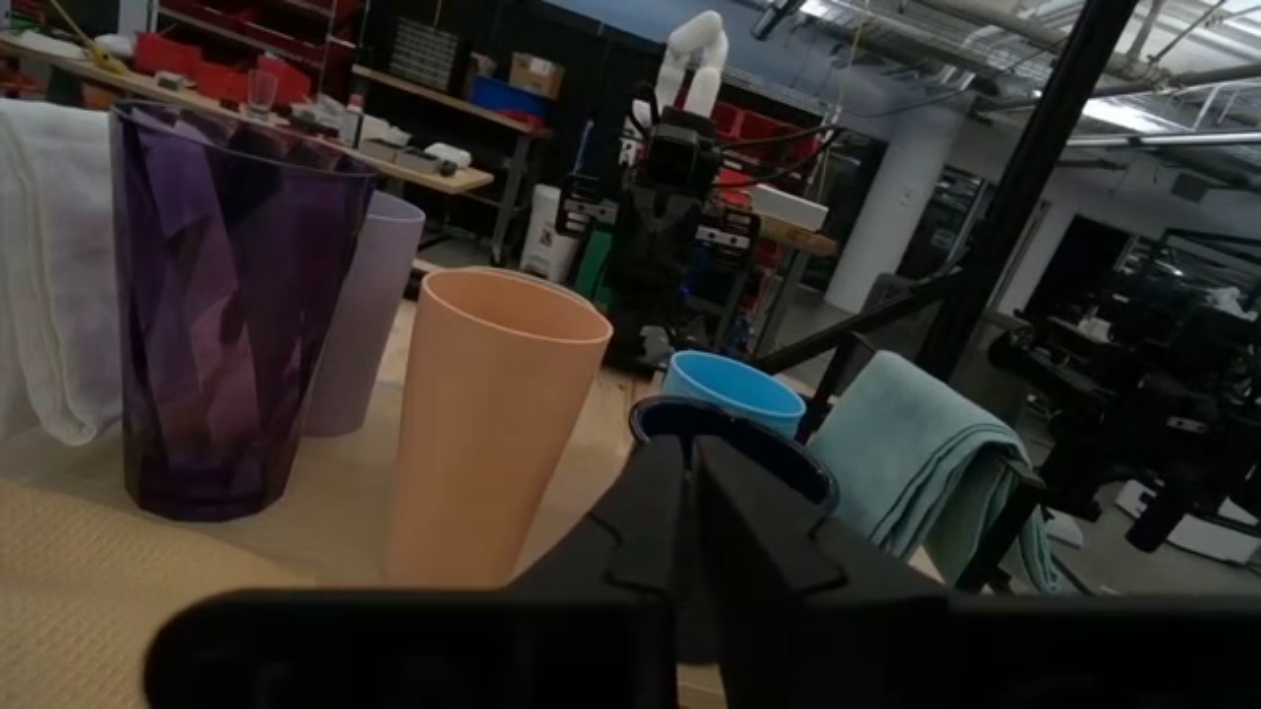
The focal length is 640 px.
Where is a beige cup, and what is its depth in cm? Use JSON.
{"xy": [509, 337], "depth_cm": 24.6}
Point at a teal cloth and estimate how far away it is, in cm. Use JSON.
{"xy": [903, 434], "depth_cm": 30.6}
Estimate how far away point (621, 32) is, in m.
5.56
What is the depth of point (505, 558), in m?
0.29
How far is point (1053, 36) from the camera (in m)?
4.70
